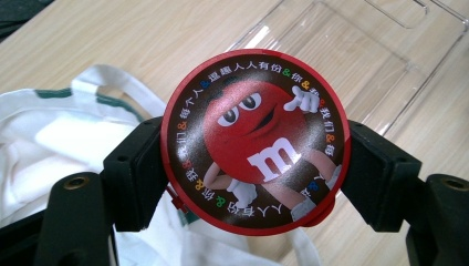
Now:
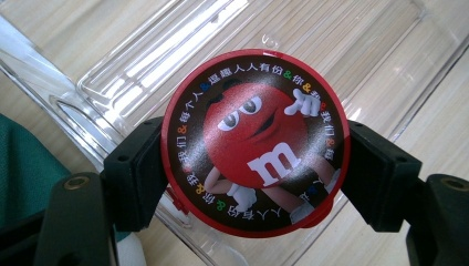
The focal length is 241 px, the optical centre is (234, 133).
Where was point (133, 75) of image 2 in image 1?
hidden
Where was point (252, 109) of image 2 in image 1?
moved
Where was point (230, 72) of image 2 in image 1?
moved
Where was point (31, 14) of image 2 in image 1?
[166, 88]
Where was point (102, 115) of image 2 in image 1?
hidden
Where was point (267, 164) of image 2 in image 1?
moved
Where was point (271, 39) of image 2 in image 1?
hidden
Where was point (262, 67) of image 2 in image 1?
moved
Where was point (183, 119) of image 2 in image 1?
moved
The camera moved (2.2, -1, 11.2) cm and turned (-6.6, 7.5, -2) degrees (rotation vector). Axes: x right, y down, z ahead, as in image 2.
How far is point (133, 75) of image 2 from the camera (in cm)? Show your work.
In image 1: hidden, so can't triangulate
Depth by eye ≈ 17.5 cm
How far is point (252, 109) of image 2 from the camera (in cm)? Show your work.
In image 1: it moved, so can't triangulate
Depth by eye ≈ 7.0 cm
